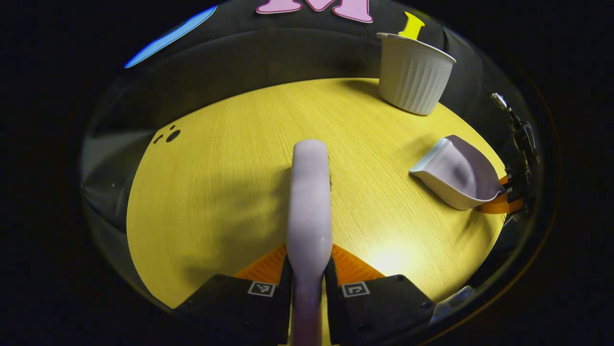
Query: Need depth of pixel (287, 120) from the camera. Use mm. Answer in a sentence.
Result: The depth of pixel (287, 120) is 279 mm.
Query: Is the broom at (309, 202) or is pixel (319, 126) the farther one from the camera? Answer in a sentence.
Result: Between pixel (319, 126) and the broom at (309, 202), the one that lies farther from the camera is pixel (319, 126).
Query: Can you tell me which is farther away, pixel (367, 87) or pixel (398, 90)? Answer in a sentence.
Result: Given pixel (367, 87) and pixel (398, 90), the farther one from the lens is pixel (367, 87).
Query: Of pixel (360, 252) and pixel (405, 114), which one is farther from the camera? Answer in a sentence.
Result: Of the two, pixel (405, 114) and pixel (360, 252), the farther is pixel (405, 114).
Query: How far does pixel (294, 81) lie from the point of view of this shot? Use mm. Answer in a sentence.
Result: Relative to the camera, pixel (294, 81) sits at a depth of 400 mm.
